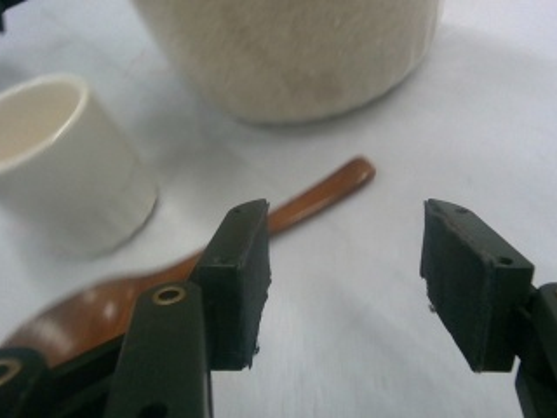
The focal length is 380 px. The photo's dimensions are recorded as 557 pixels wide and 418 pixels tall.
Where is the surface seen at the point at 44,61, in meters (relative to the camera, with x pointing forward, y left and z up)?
(0.371, 0.217, 0.137)

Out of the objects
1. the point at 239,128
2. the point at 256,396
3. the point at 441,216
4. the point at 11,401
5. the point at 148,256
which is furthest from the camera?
the point at 239,128

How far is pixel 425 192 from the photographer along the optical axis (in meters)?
0.18

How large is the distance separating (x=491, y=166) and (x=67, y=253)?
22.6 centimetres

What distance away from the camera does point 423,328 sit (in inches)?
5.61

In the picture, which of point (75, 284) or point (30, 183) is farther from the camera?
point (75, 284)

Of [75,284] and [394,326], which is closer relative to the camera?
[394,326]

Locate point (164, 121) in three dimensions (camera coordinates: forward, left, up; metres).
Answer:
(0.267, 0.077, 0.060)

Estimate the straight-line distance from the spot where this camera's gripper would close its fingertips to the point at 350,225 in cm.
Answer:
6.9

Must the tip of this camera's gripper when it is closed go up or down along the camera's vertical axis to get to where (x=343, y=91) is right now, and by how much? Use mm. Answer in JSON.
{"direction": "up", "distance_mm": 66}

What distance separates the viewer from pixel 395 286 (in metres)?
0.15

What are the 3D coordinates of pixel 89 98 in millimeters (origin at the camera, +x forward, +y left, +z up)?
(170, 81, 48)

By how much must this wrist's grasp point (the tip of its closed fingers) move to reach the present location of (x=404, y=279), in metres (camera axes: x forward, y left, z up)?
(0.045, -0.034, -0.023)

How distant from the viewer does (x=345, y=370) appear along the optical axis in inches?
5.57

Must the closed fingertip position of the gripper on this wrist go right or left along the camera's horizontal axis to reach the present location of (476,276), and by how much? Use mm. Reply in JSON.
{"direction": "right", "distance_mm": 20}

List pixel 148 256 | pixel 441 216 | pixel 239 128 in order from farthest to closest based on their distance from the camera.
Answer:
1. pixel 239 128
2. pixel 148 256
3. pixel 441 216

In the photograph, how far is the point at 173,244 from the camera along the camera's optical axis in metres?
0.20

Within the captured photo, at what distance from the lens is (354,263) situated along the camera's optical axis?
16.6 cm

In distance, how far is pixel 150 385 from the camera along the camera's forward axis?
5.2 centimetres

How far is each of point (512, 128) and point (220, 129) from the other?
16.9cm

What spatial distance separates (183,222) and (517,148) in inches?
6.91

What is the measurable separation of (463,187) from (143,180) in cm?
16.2

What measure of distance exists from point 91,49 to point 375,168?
1.006 feet

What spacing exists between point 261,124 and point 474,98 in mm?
126

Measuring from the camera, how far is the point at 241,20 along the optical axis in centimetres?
16.0

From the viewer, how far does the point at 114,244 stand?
200 mm
